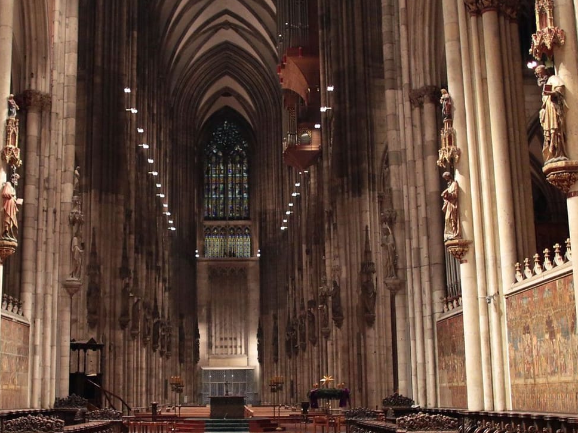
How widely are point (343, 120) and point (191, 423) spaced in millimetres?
14210

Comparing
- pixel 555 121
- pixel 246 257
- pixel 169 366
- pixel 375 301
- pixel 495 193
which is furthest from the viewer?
pixel 246 257

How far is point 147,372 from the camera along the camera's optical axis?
1632 inches

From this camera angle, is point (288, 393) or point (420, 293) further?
point (288, 393)

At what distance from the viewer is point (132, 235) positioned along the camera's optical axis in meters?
38.1

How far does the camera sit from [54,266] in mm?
23243

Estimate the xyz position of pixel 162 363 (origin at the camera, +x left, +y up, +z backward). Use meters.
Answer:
(7.93, -9.20, -48.40)

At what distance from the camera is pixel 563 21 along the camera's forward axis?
12788mm

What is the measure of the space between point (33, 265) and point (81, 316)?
25.0ft

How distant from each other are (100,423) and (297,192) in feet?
107

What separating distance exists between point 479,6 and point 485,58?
1243 millimetres

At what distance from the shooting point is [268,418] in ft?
100

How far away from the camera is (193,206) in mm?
68663

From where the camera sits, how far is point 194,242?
69.4m

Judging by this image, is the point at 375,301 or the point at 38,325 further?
the point at 375,301

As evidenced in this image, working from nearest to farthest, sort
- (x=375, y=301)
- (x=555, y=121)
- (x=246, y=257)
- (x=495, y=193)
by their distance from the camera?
(x=555, y=121) < (x=495, y=193) < (x=375, y=301) < (x=246, y=257)

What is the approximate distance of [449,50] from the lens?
19.7m

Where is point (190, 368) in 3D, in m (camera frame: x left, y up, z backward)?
(7.99, -12.42, -63.19)

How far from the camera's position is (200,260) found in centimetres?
7035

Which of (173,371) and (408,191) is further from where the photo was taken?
(173,371)

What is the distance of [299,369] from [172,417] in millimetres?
20521

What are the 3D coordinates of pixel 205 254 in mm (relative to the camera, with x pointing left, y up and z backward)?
(7675, -3530, -71607)

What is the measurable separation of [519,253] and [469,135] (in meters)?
3.09
